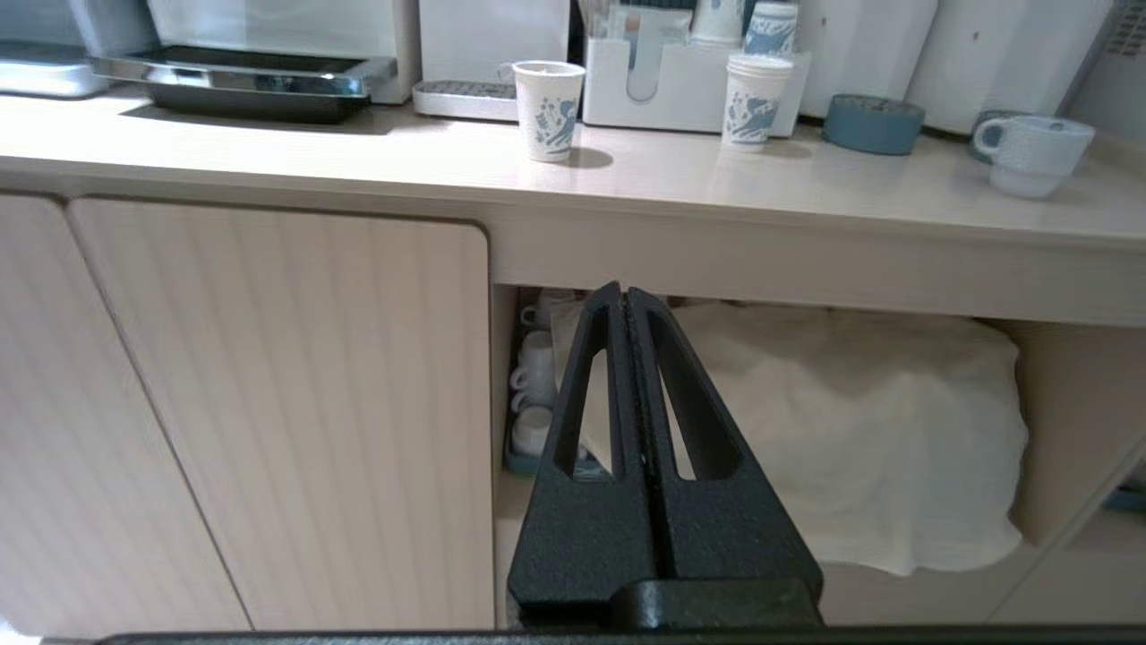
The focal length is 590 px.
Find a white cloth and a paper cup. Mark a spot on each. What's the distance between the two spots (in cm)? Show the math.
White cloth: at (869, 397), depth ≈ 81.9 cm
Paper cup: at (547, 79), depth ≈ 56.7 cm
Offset across the image ≈ 55.8 cm
Depth offset = 81.9 - 56.7 = 25.2 cm
Straight-line distance = √(offset across the image² + depth offset²) = √(55.8² + 25.2²) = 61.2 cm
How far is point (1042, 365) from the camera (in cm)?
86.4
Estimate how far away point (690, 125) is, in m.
0.753
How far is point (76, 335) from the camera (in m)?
0.645
